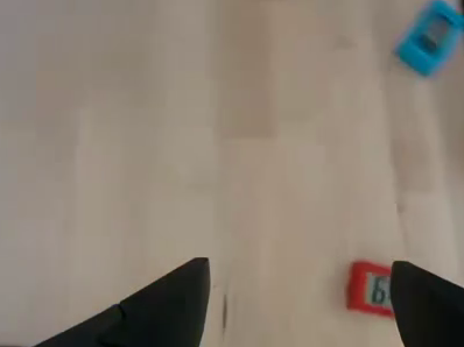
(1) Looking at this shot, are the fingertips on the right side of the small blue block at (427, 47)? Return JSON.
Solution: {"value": false}
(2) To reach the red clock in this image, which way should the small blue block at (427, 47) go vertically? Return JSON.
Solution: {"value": "down"}
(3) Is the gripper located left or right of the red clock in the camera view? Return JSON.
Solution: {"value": "left"}
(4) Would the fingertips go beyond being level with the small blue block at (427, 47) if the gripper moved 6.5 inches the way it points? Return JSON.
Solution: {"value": false}
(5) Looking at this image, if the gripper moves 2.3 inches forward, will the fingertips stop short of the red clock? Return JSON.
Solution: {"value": true}
